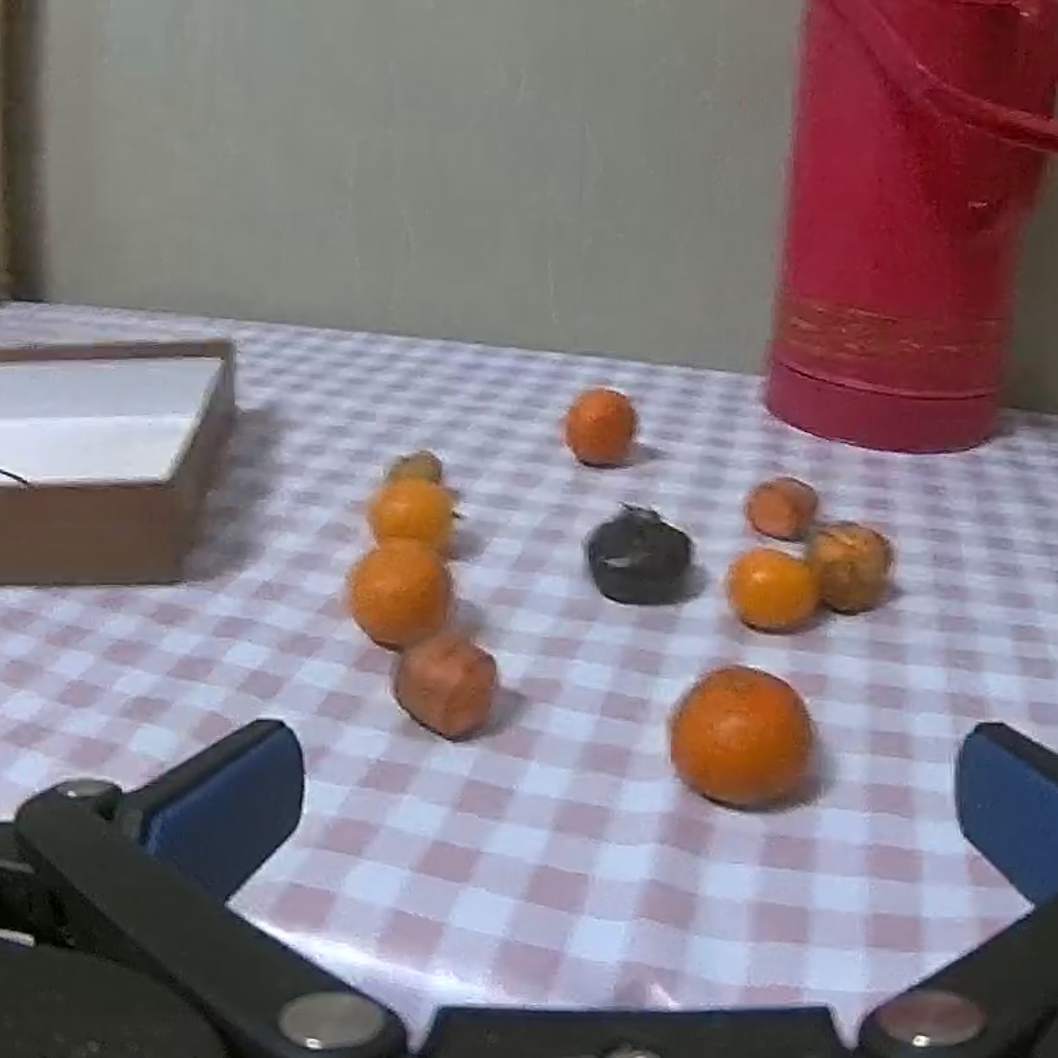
<question>Suppose the small orange located at <739, 735> doesn't move. Would the red flask located at <935, 71> have to travel farther from the camera or closer to the camera to reach it?</question>
<answer>closer</answer>
<question>Which side is the small orange located at <739, 735> on compared to the red flask located at <935, 71> in the image, right or left?</question>
<answer>left</answer>
<question>As the frame is displayed, does the red flask located at <935, 71> sit down or up from the brownish fruit located at <443, 681>?</question>
<answer>up</answer>
<question>Which is it for the brownish fruit located at <443, 681> to reach the red flask located at <935, 71>: farther from the camera, or closer to it?</question>
<answer>farther</answer>
